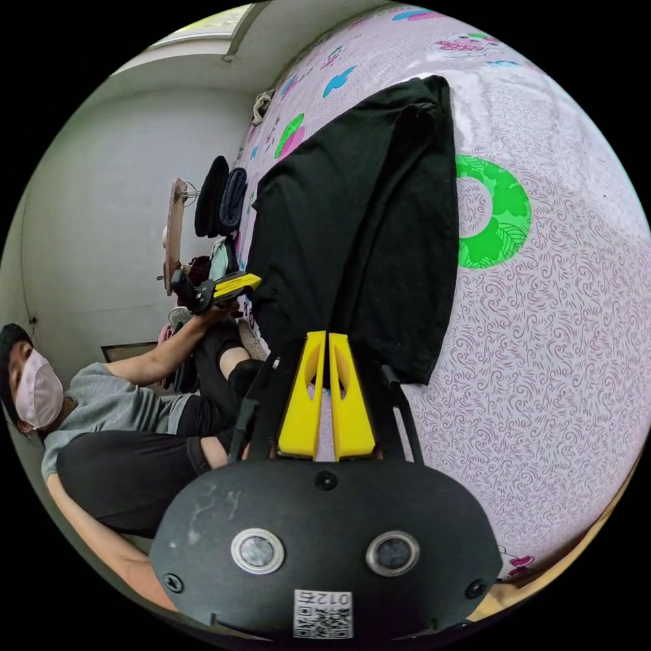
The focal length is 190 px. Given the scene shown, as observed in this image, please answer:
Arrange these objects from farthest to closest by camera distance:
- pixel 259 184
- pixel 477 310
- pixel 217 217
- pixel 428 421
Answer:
1. pixel 217 217
2. pixel 259 184
3. pixel 428 421
4. pixel 477 310

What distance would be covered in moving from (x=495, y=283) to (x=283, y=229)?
0.519m

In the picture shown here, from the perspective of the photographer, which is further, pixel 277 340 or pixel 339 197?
pixel 277 340

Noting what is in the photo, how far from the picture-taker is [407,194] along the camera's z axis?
0.203 meters

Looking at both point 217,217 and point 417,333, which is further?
point 217,217

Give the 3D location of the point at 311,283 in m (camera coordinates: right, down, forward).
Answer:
(-0.031, -0.104, 0.397)

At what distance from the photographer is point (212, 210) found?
1.018 m

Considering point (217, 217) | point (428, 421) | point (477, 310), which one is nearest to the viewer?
point (477, 310)

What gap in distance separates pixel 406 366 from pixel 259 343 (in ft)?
2.046

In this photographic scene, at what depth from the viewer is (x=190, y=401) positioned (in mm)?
721

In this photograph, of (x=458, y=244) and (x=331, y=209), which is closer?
(x=458, y=244)

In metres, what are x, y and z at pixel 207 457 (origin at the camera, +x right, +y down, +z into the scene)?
(-0.331, 0.347, 0.408)

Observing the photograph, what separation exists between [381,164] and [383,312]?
0.228m

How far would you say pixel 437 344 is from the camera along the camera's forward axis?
19.4cm

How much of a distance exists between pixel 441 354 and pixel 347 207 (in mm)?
281

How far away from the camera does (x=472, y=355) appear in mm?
172

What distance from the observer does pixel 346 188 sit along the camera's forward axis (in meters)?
0.289

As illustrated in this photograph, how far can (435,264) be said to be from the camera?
190mm

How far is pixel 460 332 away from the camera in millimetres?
182

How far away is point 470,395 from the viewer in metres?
0.171

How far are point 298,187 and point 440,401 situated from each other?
0.567 meters

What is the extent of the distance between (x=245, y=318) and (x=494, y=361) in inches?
38.95

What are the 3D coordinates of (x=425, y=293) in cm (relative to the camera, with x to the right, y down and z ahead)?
(11.7, -4.6, 20.6)
